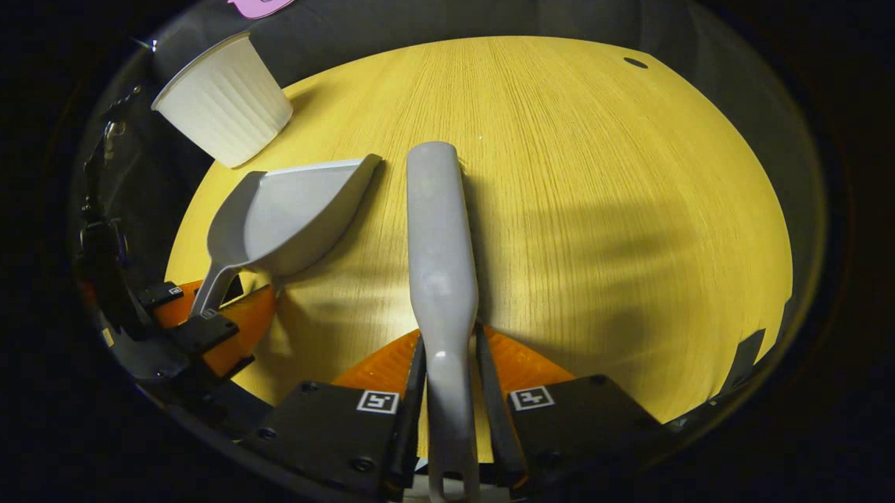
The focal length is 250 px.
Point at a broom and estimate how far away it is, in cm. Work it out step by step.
Location: (438, 253)
Edges: (418, 324), (475, 321)
Size in the image = sqrt((475 - 418)^2 + (324 - 321)^2) = 57 px
True size ≈ 2.7 cm
Depth = focal length * true size / size in the image = 250 * 2.7 / 57 = 11.8 cm
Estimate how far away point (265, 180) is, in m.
0.274
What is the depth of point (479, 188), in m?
0.204
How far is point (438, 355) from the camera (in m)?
0.101
